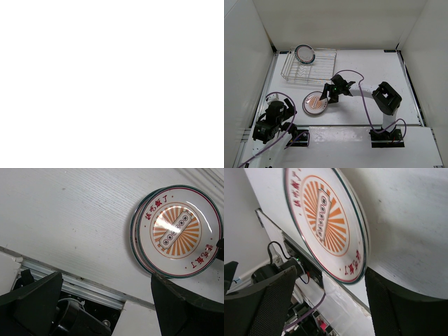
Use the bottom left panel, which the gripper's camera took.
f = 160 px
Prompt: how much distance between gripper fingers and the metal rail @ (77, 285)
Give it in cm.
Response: 16.7

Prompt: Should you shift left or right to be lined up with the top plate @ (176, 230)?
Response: right

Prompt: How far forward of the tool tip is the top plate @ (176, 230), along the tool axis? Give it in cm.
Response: 17.5

